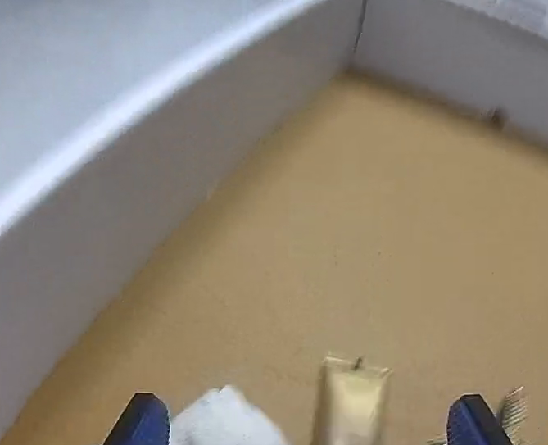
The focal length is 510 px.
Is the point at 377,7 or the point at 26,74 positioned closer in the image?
the point at 377,7

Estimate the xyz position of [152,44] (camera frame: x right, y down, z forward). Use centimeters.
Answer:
(-47.5, -69.8, 185.9)

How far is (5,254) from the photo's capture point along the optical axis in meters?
0.183

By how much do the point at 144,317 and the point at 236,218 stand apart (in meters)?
0.089

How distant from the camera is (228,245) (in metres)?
0.301

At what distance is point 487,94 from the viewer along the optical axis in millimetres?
407

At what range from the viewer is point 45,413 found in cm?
21.7

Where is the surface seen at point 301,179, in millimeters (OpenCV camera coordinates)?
(19, -30, 347)

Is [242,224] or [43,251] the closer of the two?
[43,251]

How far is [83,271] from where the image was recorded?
0.772ft

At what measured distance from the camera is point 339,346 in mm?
256

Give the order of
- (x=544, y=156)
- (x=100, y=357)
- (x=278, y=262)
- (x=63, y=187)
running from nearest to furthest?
(x=63, y=187) < (x=100, y=357) < (x=278, y=262) < (x=544, y=156)

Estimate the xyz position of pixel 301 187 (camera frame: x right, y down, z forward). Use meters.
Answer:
(0.019, -0.024, 0.341)

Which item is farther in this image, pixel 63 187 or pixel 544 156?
pixel 544 156

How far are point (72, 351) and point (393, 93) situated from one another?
343 millimetres

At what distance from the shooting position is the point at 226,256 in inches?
11.61

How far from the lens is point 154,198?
0.889ft

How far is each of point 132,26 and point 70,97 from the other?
562 millimetres

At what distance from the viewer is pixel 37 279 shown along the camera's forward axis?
0.672 feet

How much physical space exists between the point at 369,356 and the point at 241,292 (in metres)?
0.078

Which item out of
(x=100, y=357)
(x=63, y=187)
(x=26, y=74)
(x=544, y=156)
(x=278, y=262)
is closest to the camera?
(x=63, y=187)

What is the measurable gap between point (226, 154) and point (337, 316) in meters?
0.130

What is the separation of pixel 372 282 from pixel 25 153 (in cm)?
137.7
